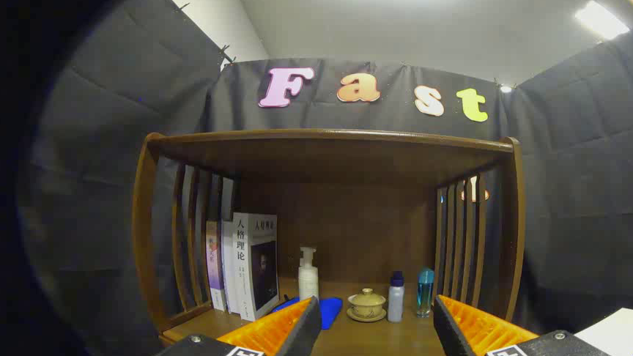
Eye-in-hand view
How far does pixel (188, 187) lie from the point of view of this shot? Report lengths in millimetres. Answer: Estimated at 450 millimetres.
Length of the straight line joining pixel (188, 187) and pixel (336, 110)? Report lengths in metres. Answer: roughly 0.785 metres
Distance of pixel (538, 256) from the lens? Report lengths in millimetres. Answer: Roughly 621 millimetres from the viewpoint.
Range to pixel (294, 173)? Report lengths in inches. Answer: 19.8 inches, roughly.
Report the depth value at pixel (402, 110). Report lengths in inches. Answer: The camera is 40.1 inches from pixel (402, 110).
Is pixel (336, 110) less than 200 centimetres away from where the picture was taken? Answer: yes
